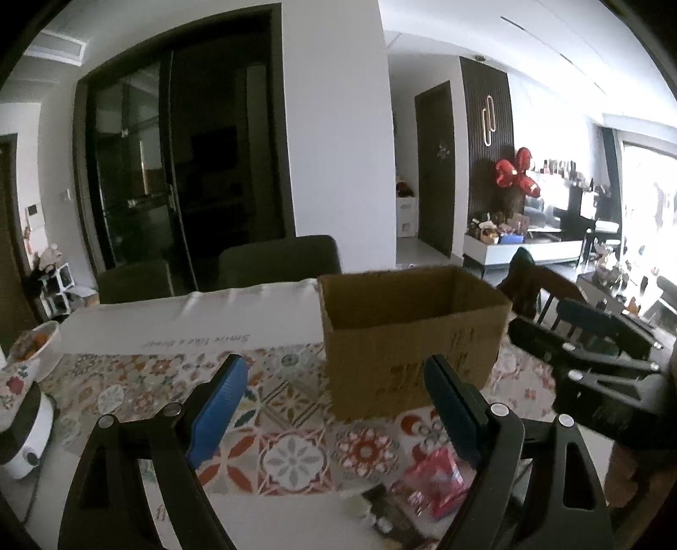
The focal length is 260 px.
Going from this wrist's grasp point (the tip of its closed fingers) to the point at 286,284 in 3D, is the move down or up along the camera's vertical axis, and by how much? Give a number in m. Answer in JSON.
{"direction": "up", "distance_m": 0.044}

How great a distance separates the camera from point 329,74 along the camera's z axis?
1.059 meters

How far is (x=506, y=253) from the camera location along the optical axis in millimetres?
2097

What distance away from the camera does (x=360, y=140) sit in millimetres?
1258

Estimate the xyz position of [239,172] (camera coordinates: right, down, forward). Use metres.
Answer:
(-0.581, -0.700, 1.394)

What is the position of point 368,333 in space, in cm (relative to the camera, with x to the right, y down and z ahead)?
(3.2, 4.4, 25.0)

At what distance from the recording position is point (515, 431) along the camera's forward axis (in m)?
0.058

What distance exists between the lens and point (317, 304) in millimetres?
610

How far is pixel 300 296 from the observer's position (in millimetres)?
649

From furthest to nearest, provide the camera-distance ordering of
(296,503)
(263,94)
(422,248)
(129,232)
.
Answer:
(422,248) → (129,232) → (263,94) → (296,503)

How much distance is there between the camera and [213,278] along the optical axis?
63.56 inches

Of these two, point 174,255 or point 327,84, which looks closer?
point 327,84

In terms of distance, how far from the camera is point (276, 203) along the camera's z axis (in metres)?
1.451

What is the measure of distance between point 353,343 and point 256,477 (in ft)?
0.670

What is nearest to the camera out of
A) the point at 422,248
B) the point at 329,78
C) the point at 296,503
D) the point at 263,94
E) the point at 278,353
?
the point at 296,503

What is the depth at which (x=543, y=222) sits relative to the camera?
7.775 feet

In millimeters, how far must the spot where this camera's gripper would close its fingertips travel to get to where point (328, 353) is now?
131

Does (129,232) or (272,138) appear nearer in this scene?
(272,138)

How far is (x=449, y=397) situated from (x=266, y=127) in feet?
5.126

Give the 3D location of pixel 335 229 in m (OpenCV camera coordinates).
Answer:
(-0.001, -0.332, 1.459)

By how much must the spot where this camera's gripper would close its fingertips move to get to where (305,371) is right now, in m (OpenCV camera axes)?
(-0.049, 0.103, 0.281)

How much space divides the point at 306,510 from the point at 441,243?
10.450ft

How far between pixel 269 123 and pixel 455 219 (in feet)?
7.100

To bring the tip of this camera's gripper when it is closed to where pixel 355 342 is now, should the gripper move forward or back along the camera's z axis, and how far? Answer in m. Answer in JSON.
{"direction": "forward", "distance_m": 0.123}

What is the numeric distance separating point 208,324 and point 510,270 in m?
0.861

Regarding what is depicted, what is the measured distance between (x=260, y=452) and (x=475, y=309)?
14.25 inches

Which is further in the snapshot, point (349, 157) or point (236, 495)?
point (349, 157)
